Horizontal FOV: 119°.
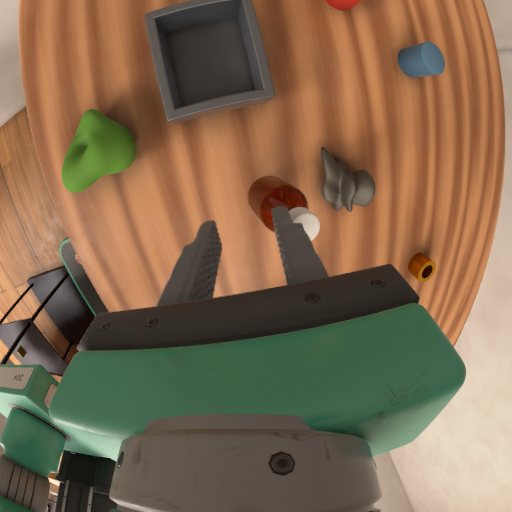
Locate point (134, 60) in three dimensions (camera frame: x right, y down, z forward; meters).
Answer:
(-0.133, -0.213, 0.187)

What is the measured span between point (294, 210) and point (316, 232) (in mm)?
25

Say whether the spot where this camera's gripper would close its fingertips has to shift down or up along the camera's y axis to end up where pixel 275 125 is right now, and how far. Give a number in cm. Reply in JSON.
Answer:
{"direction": "up", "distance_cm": 12.3}

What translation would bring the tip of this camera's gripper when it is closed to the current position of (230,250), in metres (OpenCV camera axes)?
(-0.025, 0.014, 0.127)

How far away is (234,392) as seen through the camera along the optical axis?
1.82 inches

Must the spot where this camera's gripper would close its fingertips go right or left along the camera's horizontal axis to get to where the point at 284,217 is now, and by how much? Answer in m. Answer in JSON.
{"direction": "right", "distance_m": 0.026}

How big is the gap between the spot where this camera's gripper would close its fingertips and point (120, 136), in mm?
152

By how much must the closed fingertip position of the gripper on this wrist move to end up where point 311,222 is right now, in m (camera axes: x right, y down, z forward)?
(0.050, -0.005, 0.002)

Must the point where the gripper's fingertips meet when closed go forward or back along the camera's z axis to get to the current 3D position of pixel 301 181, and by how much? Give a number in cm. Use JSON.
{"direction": "forward", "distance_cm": 9.6}

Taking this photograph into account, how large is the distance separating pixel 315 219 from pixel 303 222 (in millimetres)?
10

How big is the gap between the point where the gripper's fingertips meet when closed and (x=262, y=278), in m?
0.16

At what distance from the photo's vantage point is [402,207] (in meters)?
0.31

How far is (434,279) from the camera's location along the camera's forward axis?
39.6 centimetres

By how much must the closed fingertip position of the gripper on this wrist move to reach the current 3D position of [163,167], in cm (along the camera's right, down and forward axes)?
(-9.6, -7.8, 6.7)

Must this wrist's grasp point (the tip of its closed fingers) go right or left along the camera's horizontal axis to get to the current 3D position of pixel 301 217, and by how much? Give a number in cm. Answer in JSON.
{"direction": "right", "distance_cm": 4.2}

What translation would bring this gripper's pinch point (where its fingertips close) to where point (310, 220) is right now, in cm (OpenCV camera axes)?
(4.9, -0.6, 0.1)

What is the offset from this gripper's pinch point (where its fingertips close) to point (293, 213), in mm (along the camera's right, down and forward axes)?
(37, -12, 4)

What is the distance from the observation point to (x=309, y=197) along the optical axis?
0.29 metres

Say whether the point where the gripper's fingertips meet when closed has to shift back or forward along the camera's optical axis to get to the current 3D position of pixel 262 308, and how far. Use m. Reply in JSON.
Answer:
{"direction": "back", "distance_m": 0.115}
